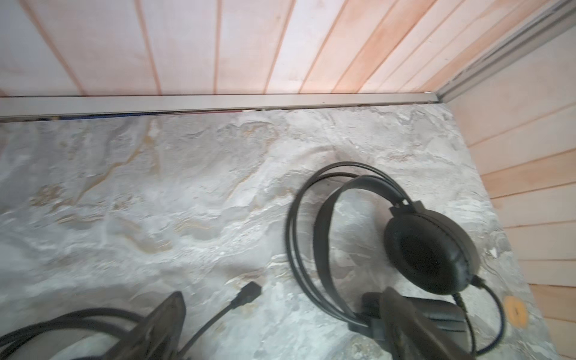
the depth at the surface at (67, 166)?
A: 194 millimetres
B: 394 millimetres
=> A
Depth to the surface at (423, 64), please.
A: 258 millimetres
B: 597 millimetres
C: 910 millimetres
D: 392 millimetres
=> D
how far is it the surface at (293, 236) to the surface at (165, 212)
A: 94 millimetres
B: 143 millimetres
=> B
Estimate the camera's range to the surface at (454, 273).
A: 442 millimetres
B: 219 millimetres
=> B
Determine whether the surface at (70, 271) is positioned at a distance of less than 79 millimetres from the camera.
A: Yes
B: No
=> B
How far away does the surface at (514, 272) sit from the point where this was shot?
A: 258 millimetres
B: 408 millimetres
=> B
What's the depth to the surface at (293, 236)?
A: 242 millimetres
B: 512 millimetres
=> A
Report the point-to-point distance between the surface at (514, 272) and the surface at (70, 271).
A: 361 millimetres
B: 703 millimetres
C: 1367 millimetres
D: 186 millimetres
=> B
